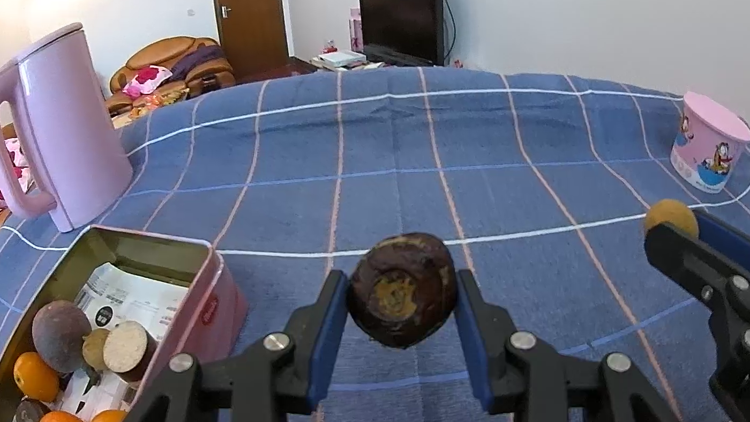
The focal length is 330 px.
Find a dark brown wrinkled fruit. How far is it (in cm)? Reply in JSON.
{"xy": [401, 297], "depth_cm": 10.4}
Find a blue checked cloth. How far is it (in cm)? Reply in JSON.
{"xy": [538, 176], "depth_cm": 27.5}
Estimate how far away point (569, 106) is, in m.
0.317
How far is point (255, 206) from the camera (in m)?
0.254
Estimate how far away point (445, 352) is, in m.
0.151
